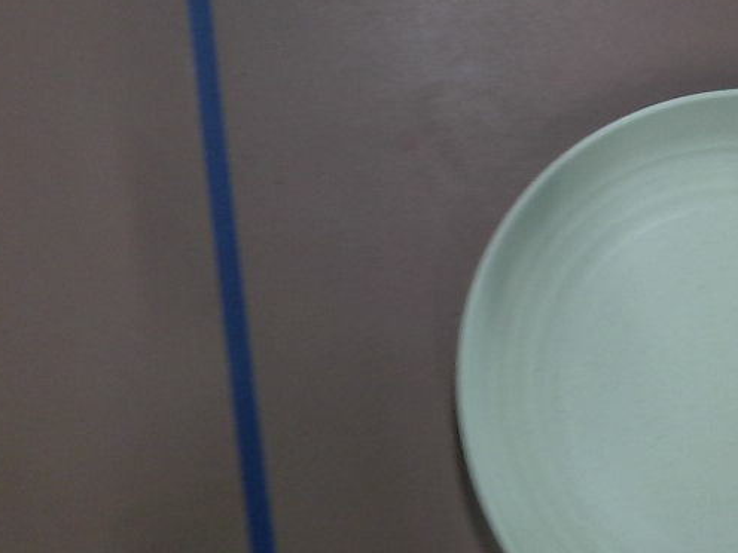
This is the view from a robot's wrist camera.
1. I'd like the distance from the camera to the spot at pixel (737, 173). Use millimetres. Roughly is fine. Say it as you would aloud.
two hundred sixty-three millimetres
2. What's the distance to the spot at pixel (615, 256) from the camera position, in millimetres? Roughly is fine. Say it as you would aloud.
two hundred sixty-seven millimetres
3. how far between the spot at pixel (121, 333) and the spot at pixel (737, 173)
Use millimetres. Roughly is fine. Say it as you would aloud.
two hundred fifty-seven millimetres
4. How far is the spot at pixel (700, 354) located from the spot at pixel (514, 170), in millimetres? Roughly is fine. Say it as you would aloud.
one hundred four millimetres
5. Camera-to-spot at pixel (514, 170) range, in millimetres? Roughly is fine. Say it as you would aloud.
two hundred eighty-one millimetres
